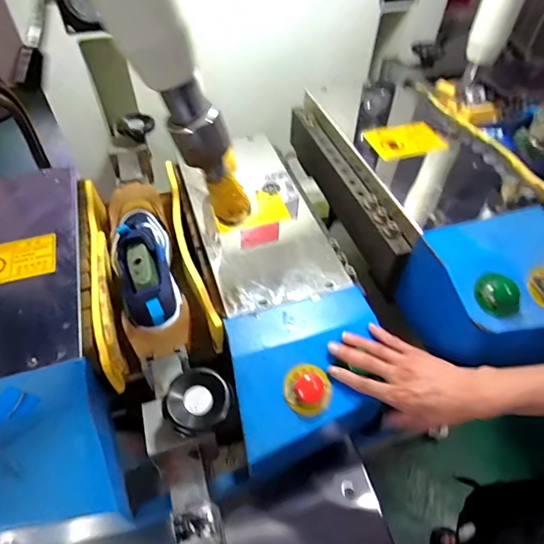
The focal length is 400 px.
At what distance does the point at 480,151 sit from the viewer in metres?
0.67

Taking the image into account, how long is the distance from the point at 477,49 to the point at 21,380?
2.734 ft

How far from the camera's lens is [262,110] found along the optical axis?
121.8 cm

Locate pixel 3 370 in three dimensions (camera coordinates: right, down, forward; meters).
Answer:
(-0.323, 0.119, 0.480)

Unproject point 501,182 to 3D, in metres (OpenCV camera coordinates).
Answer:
(0.353, -0.137, 0.612)

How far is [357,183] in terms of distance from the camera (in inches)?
25.42

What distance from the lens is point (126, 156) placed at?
0.80 metres

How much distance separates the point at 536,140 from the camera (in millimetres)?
622

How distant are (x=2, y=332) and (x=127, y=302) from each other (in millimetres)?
159

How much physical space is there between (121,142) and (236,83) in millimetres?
451

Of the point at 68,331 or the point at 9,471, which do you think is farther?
the point at 68,331

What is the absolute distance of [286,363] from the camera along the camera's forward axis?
1.648 feet

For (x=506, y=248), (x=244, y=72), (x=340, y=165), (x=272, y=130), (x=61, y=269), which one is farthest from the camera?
(x=272, y=130)

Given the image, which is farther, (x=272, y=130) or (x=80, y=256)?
(x=272, y=130)

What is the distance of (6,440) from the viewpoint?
436 mm

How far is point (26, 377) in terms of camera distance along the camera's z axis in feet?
1.53

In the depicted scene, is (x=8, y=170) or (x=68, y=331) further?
(x=8, y=170)

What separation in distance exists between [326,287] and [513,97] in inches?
22.59

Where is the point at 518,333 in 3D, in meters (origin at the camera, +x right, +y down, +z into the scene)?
(0.293, 0.074, 0.475)

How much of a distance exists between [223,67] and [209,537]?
1.01 metres

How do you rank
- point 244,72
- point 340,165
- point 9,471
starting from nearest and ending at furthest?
point 9,471 < point 340,165 < point 244,72

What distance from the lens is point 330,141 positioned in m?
0.72

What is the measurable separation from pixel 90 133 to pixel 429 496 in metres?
1.38
